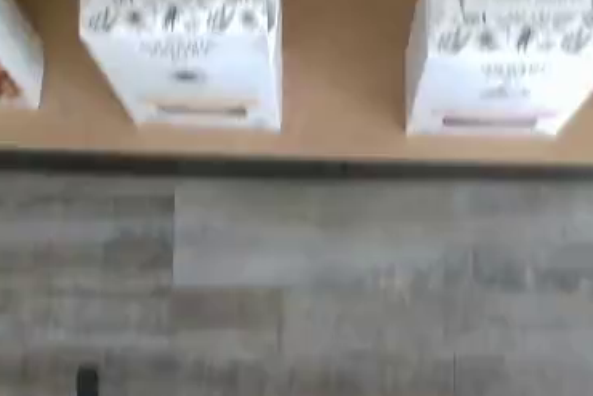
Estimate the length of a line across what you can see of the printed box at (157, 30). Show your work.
Real span ≈ 12.5 cm
Opposite edges: (81, 28), (280, 34)
Span in the image = √((280 - 81)² + (34 - 28)²) = 199 px
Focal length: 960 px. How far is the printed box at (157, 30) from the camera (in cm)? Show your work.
Depth = focal length × real span / span in the image = 960 × 12.5 / 199 = 60.3 cm
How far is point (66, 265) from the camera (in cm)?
85.3
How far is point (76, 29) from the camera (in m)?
0.795
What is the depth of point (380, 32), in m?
0.788
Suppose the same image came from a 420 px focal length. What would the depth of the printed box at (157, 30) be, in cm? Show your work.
Depth = focal length × real span / span in the image = 420 × 12.5 / 199 = 26.4 cm
